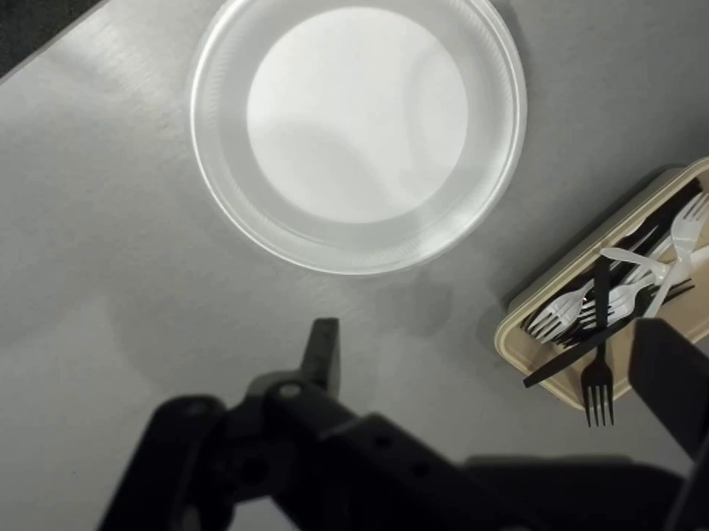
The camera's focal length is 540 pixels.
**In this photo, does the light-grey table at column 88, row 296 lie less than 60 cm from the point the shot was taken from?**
Yep.

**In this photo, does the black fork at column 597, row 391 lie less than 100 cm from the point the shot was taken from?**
Yep.

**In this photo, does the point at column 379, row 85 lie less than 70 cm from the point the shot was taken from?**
Yep.

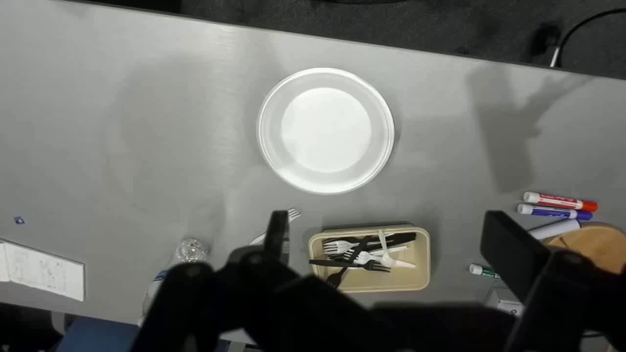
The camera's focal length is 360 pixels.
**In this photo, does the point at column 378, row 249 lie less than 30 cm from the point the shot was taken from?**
Nope.

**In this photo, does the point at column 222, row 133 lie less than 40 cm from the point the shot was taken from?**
Nope.

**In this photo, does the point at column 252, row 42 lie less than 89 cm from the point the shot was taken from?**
Yep.

